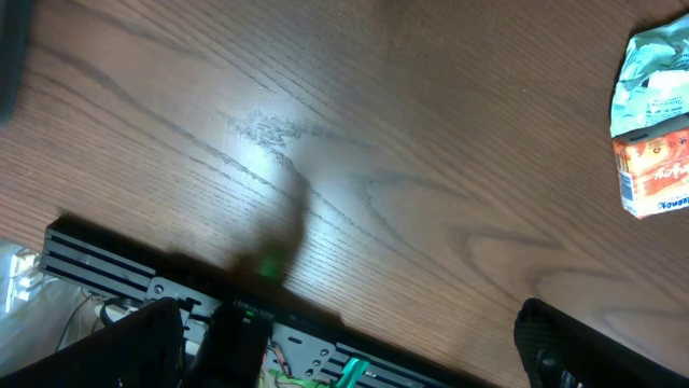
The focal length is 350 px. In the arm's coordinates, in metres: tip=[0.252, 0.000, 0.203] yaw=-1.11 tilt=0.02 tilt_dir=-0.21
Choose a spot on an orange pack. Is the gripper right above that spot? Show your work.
Orange pack: at (651, 149)
Going straight down, the gripper lands at: (343, 122)
Gap right in the image ≈ 0.243 m
Gap up in the image ≈ -0.010 m
Image right, in the arm's axes = (cos(yaw), sin(yaw)) = (cos(-1.11), sin(-1.11)) = (0.445, -0.896)
Image up, in the arm's axes = (-sin(yaw), cos(yaw)) = (0.896, 0.445)
Move = gap right * image right + gap up * image up = 0.243 * (0.445, -0.896) + (-0.010) * (0.896, 0.445) = (0.099, -0.222) m
New position = tip + move = (0.252, 0.000) + (0.099, -0.222) = (0.351, -0.222) m
Length of the move = sqrt(0.099^2 + (-0.222)^2) = 0.243 m
Lined up (within 0.02 m)? 0.243 >= 0.02, so no
